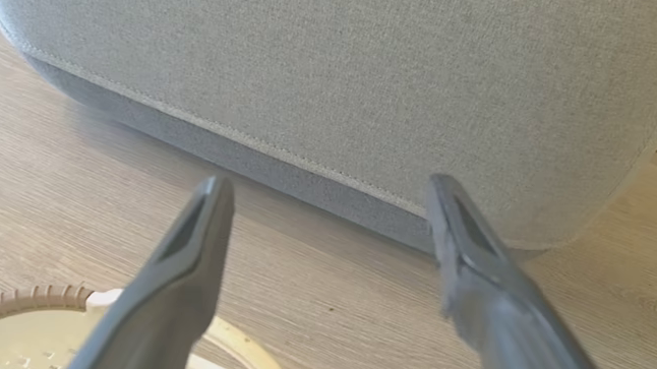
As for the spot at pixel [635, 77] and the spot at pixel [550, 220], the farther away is the spot at pixel [550, 220].
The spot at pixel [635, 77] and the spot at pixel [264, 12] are 23.5 centimetres apart.
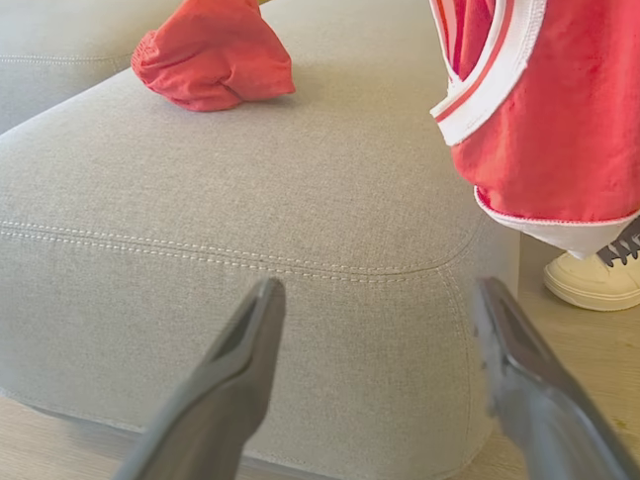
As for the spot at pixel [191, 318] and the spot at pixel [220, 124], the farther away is the spot at pixel [220, 124].
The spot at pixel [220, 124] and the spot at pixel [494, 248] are 27.8 centimetres apart.
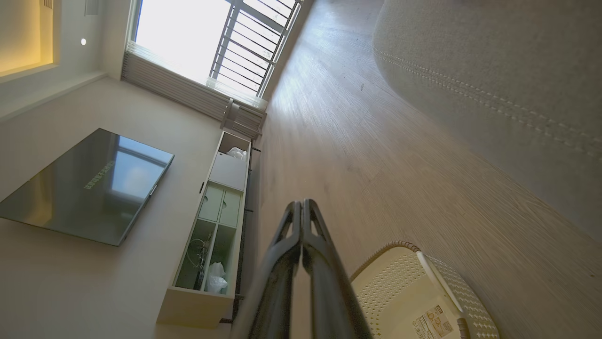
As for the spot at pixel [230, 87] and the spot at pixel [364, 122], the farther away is the spot at pixel [230, 87].
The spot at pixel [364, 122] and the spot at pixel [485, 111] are 78.4 centimetres apart.
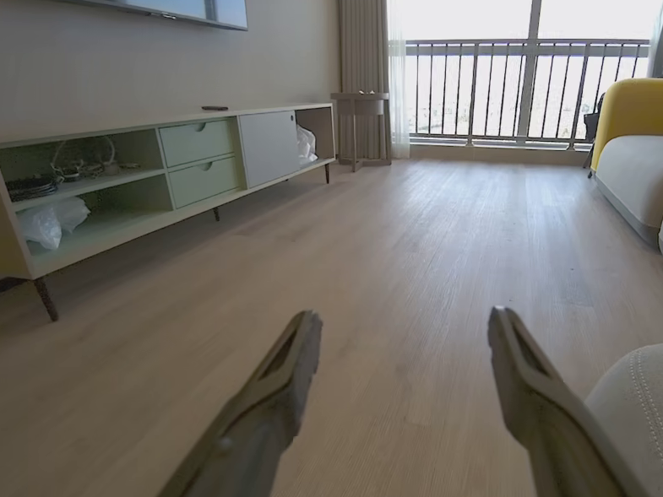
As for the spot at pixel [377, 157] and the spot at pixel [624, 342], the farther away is the spot at pixel [377, 157].
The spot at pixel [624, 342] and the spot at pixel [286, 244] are 123.8 centimetres apart.
